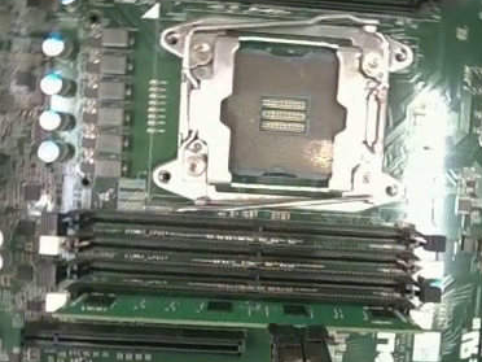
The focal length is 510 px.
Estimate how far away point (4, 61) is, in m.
0.207
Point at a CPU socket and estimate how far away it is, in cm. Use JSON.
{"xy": [284, 105], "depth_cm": 21.0}
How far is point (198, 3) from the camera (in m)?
0.209
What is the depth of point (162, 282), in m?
0.213
